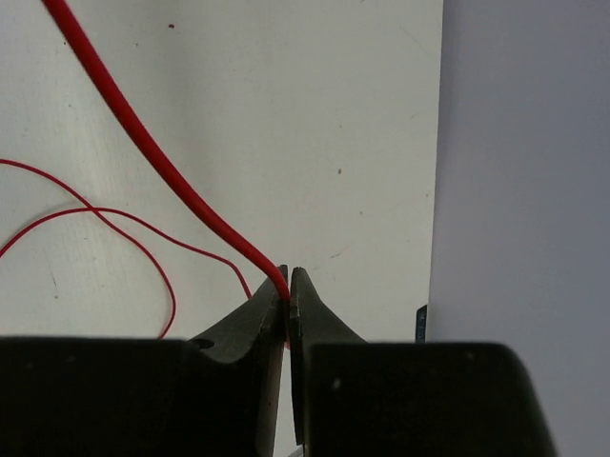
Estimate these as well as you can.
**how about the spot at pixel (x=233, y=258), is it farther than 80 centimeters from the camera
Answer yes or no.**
no

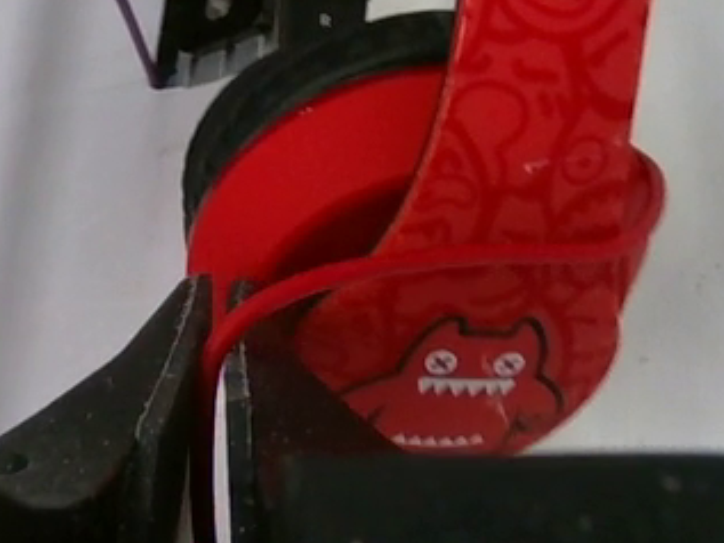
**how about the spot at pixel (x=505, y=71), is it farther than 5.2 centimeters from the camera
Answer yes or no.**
yes

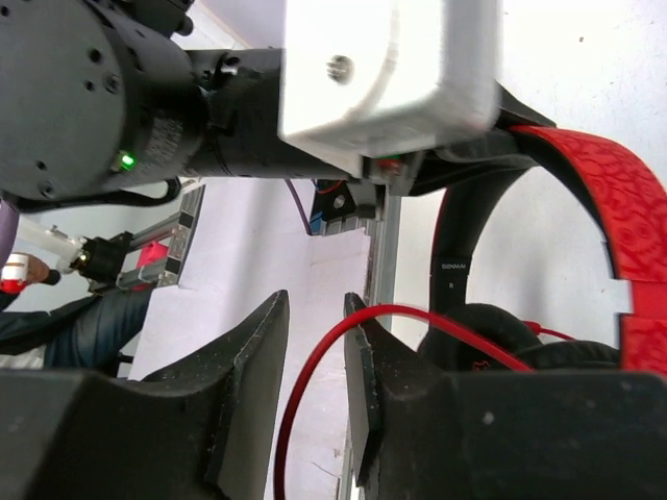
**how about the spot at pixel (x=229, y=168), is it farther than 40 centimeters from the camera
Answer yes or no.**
no

